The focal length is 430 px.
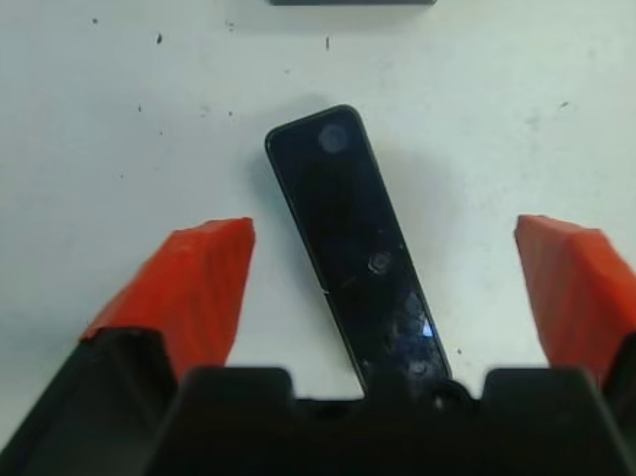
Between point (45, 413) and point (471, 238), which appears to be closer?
point (45, 413)

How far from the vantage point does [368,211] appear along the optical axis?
0.124 m

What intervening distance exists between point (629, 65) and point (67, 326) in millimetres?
196

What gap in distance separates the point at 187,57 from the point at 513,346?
137mm

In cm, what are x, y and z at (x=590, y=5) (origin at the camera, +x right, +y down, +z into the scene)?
(8.4, -7.3, 12.8)

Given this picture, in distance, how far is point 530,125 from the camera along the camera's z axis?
13.3 centimetres

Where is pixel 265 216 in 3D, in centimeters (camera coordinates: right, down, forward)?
(-1.6, -0.7, 13.9)

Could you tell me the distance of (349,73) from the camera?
13.3 cm

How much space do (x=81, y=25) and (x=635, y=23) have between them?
0.544 ft

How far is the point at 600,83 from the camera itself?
13.0 centimetres

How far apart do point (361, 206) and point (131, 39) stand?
0.264ft

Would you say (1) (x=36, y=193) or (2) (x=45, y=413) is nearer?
(2) (x=45, y=413)

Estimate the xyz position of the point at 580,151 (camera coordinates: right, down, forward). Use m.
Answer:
(0.085, -0.029, 0.133)

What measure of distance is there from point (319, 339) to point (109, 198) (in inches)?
3.01

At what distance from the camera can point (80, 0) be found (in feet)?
0.441

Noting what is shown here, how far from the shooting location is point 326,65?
0.438 ft

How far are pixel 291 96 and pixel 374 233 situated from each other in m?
0.048

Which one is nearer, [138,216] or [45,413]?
[45,413]

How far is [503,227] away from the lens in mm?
136

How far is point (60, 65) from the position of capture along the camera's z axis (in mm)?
137

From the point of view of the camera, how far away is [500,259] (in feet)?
0.450
